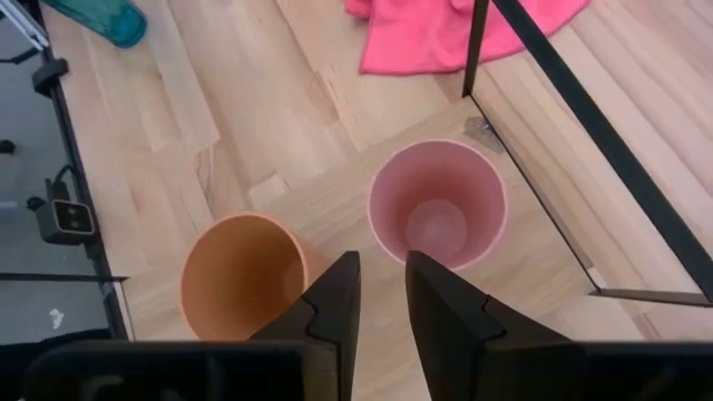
Would you agree or disagree with calling it a mistake to say the black frame rail located at (689, 251) is left of the gripper from the camera's view? Answer in JSON.

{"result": "agree"}

If the robot finishes with the orange-brown cup located at (253, 266) and moves on to the pale pink cup located at (437, 196), is its sideways motion in the image to the right or left? Answer in JSON.

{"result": "right"}

With a horizontal ruler's zero at the left edge of the photo, which has the larger reading, the pale pink cup located at (437, 196) or the orange-brown cup located at (253, 266)? Answer in JSON.

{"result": "the pale pink cup"}

With two side-by-side cameras at this spot, which would have the smaller pixel offset between views: the black frame rail located at (689, 251) or the pale pink cup located at (437, 196)? Answer in JSON.

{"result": "the pale pink cup"}

A gripper heading camera-right to come level with the black frame rail located at (689, 251) halts here. Which error is this, overshot or stopped short? Answer in JSON.

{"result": "stopped short"}

If the pale pink cup located at (437, 196) were put where the black frame rail located at (689, 251) is and the black frame rail located at (689, 251) where the pale pink cup located at (437, 196) is, would the black frame rail located at (689, 251) be moving away from the camera? Answer in JSON.

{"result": "yes"}

